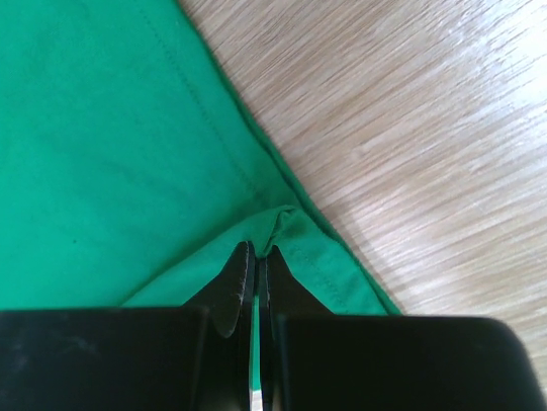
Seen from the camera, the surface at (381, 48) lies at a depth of 13.7 centimeters.
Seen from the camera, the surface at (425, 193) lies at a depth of 15.5 centimeters.
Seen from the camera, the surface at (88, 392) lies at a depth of 3.0 centimeters.
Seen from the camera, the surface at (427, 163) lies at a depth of 15.0 centimeters.
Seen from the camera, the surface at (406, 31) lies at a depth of 13.2 centimeters.
